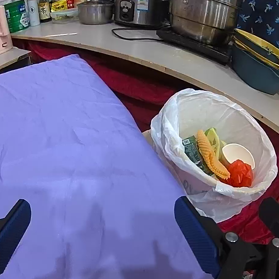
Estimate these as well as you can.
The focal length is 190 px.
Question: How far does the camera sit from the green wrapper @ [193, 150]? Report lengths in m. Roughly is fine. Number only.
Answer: 0.35

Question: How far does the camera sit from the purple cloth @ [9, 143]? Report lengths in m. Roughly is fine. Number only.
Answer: 0.27

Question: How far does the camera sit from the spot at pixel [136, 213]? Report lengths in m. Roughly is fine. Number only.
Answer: 0.23

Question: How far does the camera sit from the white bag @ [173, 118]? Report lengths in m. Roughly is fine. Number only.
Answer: 0.31

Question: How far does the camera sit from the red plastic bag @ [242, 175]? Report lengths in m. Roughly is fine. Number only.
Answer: 0.29

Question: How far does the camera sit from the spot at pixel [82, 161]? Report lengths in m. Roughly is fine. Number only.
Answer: 0.27

